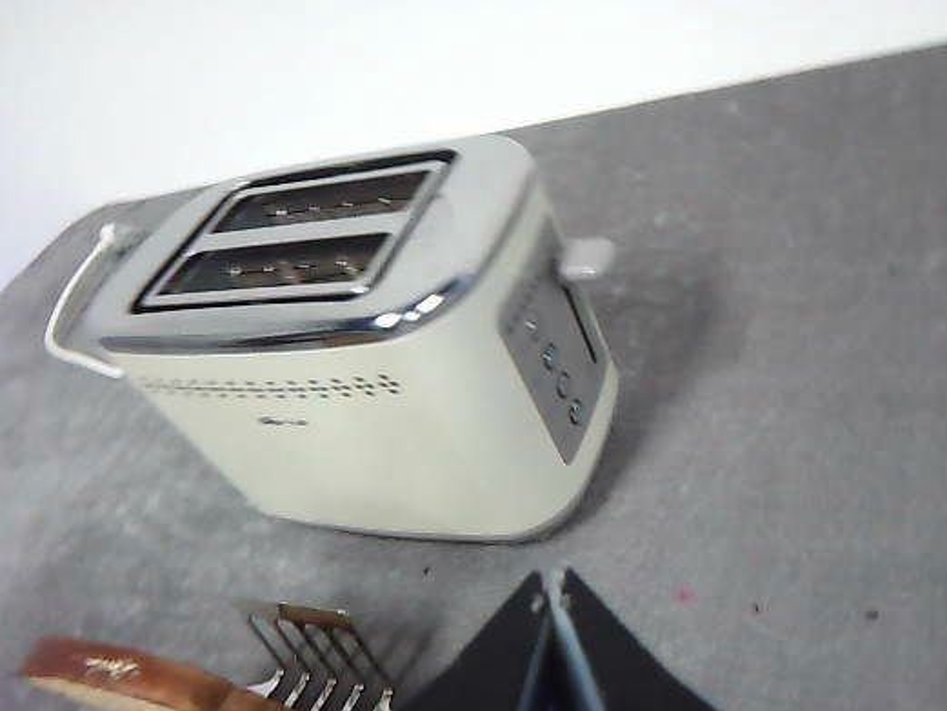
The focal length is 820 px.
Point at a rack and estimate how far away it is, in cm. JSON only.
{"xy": [318, 668], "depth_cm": 46.4}
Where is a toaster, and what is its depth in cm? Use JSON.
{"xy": [366, 355], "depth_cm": 36.0}
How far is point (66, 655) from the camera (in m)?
0.33
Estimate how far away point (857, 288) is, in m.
0.53
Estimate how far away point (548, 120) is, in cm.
82.6
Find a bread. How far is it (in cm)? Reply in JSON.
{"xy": [155, 691], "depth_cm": 32.1}
